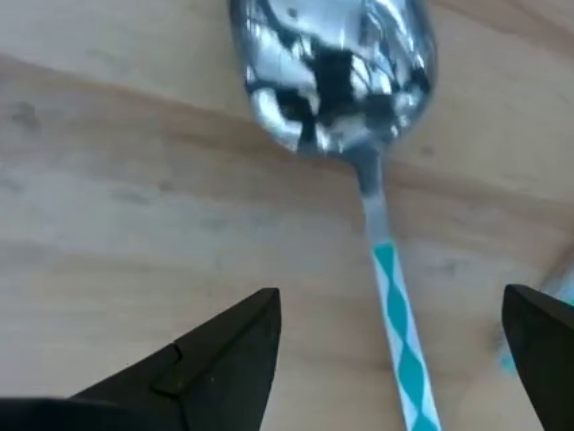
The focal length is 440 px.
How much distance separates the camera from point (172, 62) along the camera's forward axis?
10.8 centimetres

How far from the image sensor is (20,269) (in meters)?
0.13

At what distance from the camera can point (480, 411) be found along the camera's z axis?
16.5 cm

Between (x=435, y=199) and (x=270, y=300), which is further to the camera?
(x=435, y=199)

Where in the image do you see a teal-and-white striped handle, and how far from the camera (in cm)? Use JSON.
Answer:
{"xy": [395, 312], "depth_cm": 13.7}

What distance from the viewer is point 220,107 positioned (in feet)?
0.37

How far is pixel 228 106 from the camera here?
0.370ft

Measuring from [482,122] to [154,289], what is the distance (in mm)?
107

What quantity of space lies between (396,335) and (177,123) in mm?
94

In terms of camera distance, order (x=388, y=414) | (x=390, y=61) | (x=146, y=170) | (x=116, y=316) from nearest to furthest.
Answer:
1. (x=390, y=61)
2. (x=146, y=170)
3. (x=116, y=316)
4. (x=388, y=414)

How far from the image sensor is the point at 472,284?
13.8 cm

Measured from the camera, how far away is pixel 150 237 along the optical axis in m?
0.13

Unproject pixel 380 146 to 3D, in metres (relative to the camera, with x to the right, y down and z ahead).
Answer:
(0.024, -0.018, 0.110)

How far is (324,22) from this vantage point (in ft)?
0.32

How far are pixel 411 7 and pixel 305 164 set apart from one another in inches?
1.82

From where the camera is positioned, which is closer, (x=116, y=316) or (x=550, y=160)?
(x=550, y=160)

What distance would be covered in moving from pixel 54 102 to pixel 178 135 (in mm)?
29

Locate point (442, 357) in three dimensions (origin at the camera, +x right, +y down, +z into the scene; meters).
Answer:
(0.056, 0.052, 0.152)
